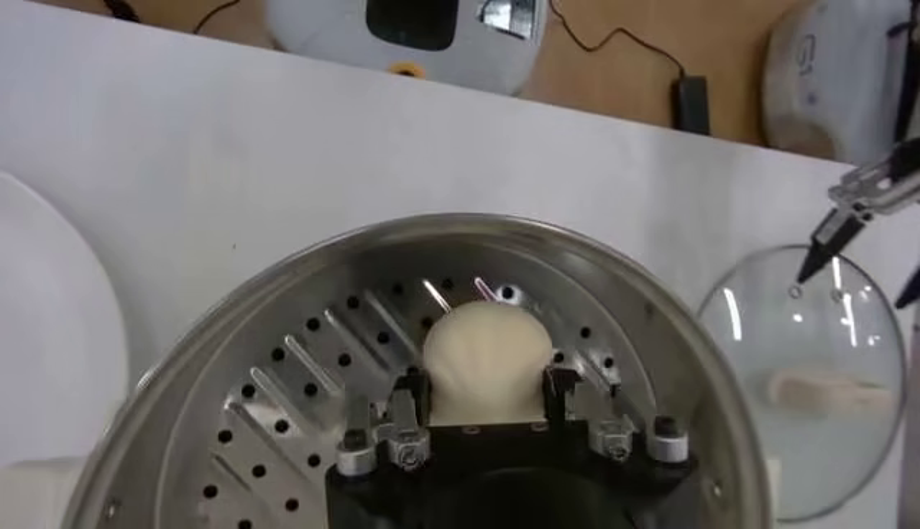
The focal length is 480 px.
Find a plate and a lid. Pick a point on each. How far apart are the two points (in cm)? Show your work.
Plate: at (62, 328), depth ≈ 33.2 cm
Lid: at (810, 342), depth ≈ 48.7 cm
Gap in the image plane ≈ 64.5 cm
Depth gap = 48.7 - 33.2 = 15.5 cm
Straight-line distance = sqrt(gap in the image plane^2 + depth gap^2) = sqrt(64.5^2 + 15.5^2) = 66.3 cm
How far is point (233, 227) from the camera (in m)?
0.368
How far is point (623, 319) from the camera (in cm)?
27.6
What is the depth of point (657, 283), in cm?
21.1
